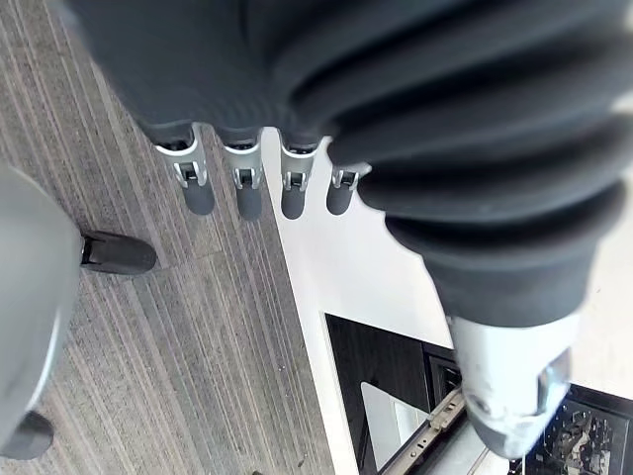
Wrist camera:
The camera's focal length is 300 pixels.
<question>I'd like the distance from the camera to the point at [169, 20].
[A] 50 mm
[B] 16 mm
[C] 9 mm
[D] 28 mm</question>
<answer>[A]</answer>
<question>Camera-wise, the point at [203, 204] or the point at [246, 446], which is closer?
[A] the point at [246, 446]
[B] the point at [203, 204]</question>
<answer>[B]</answer>
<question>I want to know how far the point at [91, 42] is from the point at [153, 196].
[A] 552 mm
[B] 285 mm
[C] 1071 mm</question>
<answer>[A]</answer>
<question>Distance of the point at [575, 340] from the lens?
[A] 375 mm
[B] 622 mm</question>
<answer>[A]</answer>
